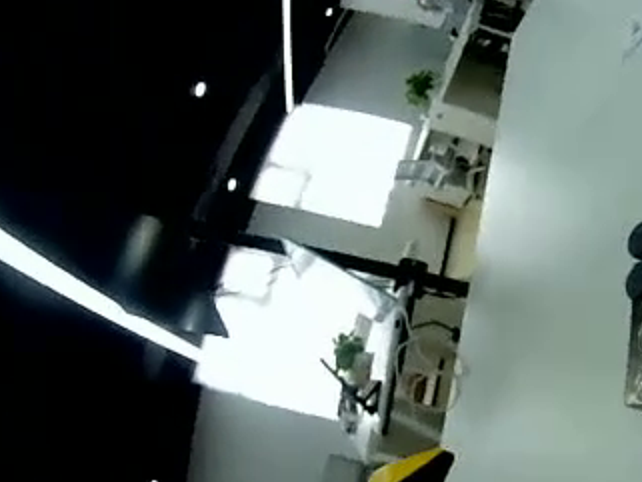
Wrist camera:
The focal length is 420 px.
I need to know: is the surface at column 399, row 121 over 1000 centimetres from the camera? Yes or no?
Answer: no
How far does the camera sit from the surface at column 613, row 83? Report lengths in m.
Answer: 0.327 metres
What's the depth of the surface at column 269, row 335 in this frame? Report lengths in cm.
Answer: 371.9 centimetres
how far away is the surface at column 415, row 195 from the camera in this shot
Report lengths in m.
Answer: 4.268 metres
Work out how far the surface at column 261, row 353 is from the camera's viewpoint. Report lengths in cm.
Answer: 370.4 centimetres
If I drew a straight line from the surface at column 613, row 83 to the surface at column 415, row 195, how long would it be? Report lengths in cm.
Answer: 401.0 centimetres
